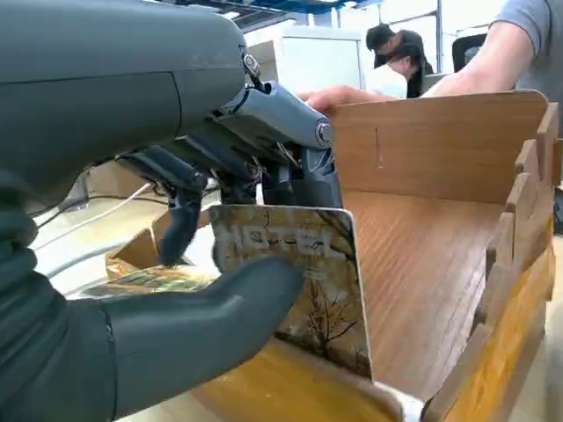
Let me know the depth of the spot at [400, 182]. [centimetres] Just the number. 25.8
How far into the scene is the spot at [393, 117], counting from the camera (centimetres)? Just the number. 24.7
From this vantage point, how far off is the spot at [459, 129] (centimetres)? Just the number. 22.0
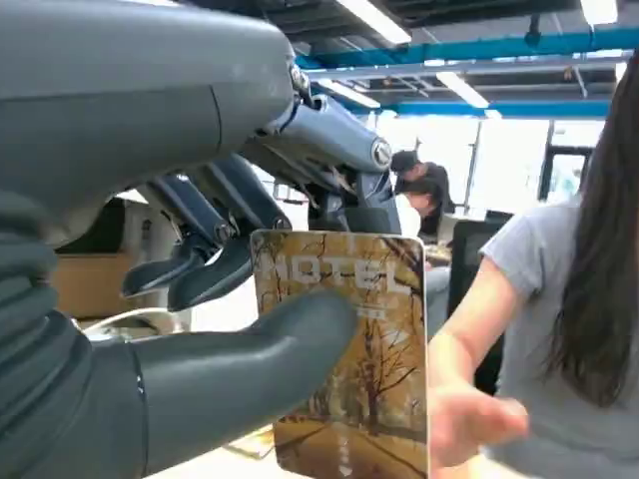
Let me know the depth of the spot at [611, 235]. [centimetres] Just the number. 53.8
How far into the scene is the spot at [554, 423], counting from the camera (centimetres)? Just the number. 60.5
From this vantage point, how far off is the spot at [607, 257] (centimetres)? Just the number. 53.7
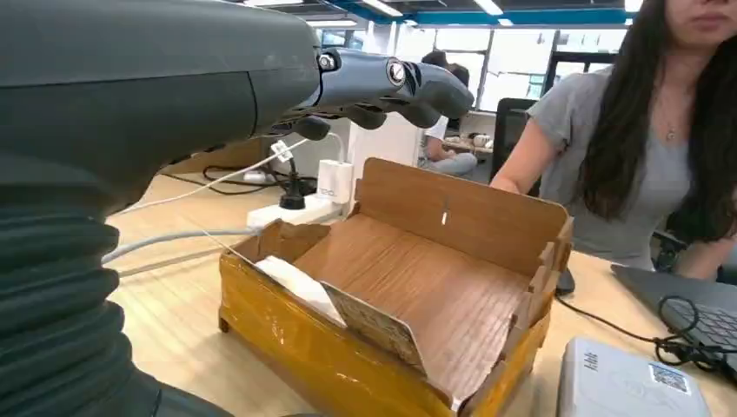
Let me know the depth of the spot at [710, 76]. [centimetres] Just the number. 64.1
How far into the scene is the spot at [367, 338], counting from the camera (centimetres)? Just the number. 20.2
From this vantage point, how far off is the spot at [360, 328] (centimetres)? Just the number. 20.0
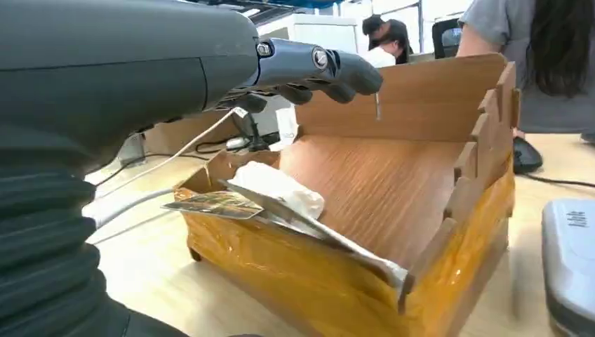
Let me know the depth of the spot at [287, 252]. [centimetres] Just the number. 15.4
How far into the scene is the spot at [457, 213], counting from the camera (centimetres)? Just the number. 13.0
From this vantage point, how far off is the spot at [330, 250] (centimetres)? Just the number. 12.9
